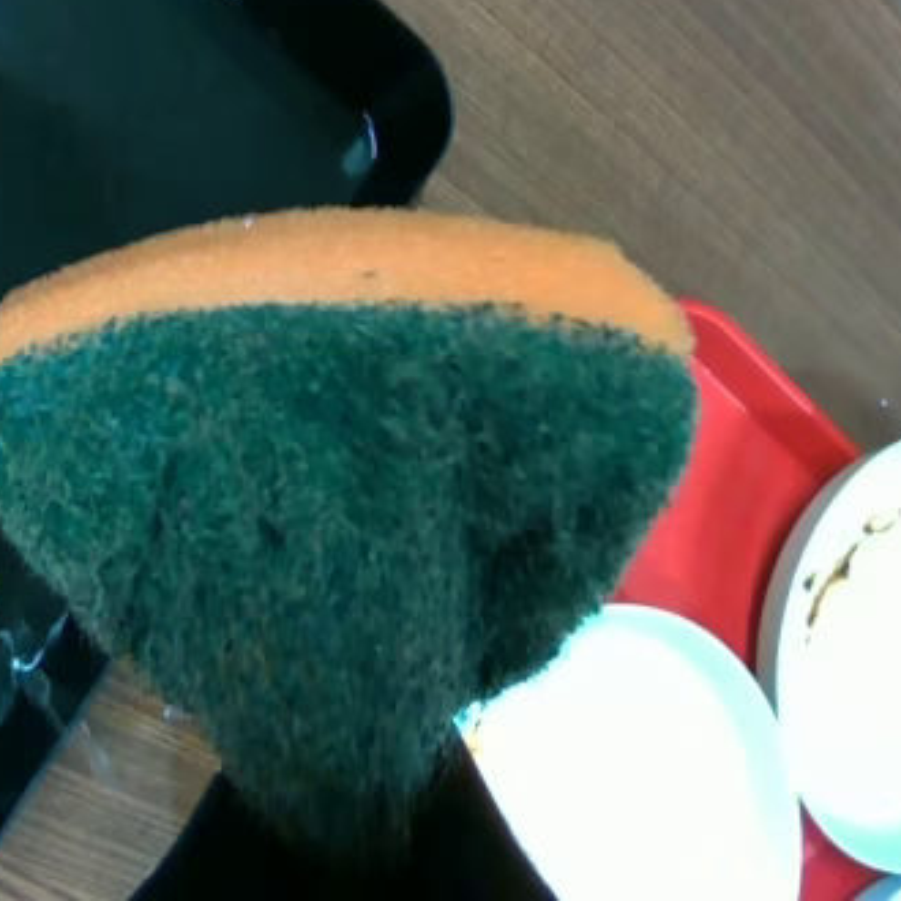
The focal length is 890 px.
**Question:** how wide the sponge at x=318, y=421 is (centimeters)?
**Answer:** ~4.7 cm.

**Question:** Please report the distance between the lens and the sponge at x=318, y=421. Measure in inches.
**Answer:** ~2.3 in.

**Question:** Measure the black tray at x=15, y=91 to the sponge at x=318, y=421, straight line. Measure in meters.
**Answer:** ~0.234 m.

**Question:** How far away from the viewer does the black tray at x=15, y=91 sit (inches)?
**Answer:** ~9.9 in.

